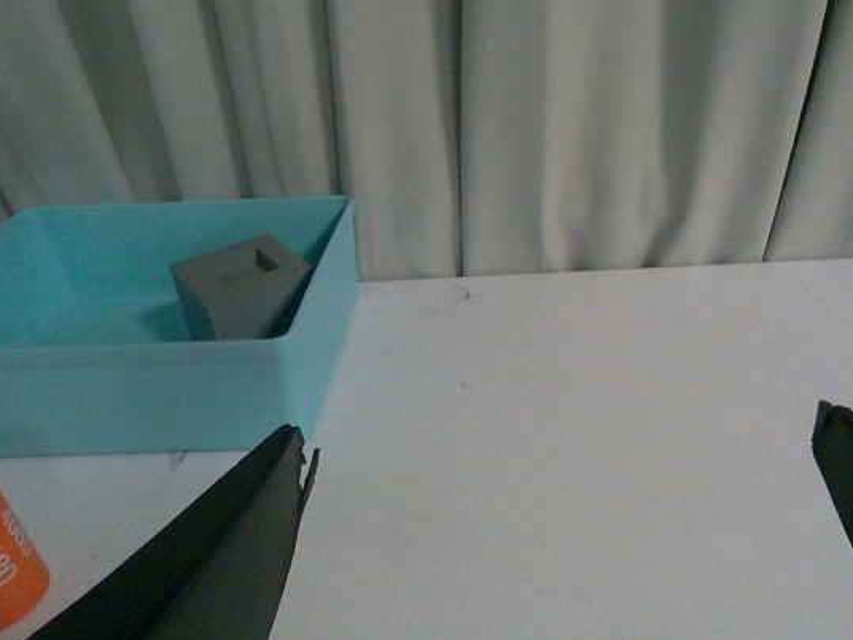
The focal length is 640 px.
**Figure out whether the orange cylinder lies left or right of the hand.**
Left.

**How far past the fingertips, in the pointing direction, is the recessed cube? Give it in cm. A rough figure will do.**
About 35 cm.

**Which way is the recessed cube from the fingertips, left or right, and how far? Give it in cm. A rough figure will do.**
Left 20 cm.

